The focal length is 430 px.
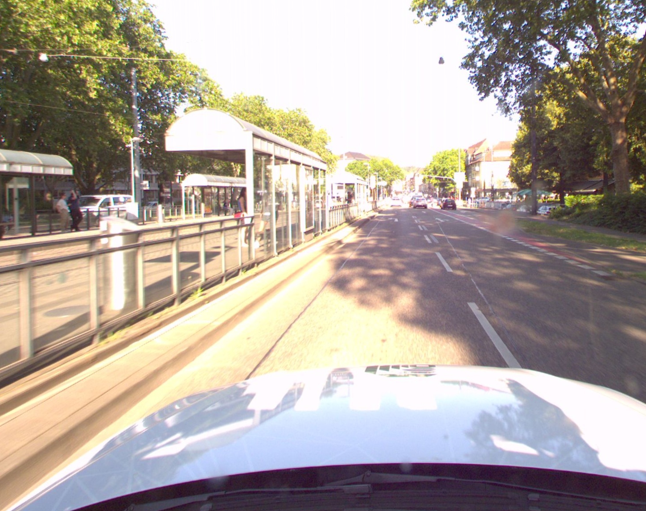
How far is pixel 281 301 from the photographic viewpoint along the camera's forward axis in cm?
680

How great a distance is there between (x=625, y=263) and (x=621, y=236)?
5.19 m

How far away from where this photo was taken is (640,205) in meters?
15.0

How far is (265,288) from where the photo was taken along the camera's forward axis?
7.13 meters

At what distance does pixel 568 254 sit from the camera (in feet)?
35.0

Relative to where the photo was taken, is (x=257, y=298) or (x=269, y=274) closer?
(x=257, y=298)

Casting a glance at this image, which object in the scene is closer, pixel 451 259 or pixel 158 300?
pixel 158 300

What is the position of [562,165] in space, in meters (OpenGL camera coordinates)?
(25.10, 9.09, -41.09)

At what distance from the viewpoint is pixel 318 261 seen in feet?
35.5

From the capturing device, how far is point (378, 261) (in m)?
10.3

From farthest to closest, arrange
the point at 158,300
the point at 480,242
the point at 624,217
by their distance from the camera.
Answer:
the point at 624,217 → the point at 480,242 → the point at 158,300

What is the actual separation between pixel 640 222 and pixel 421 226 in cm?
974

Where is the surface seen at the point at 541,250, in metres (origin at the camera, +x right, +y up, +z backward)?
(6.29, 0.10, -11.68)

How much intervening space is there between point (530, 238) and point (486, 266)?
270 inches

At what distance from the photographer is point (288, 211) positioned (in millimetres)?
11112

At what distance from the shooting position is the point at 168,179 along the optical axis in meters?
46.3

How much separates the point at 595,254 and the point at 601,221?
993 centimetres

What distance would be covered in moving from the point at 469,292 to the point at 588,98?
16965 millimetres

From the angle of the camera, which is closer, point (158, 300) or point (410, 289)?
point (158, 300)

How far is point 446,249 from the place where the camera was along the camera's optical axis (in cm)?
1234

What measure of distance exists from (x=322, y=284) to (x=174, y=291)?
2737 millimetres

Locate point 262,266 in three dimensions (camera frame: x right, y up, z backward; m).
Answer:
(-1.09, -0.17, -8.69)

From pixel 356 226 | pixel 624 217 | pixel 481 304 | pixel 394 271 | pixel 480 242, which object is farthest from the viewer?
pixel 356 226
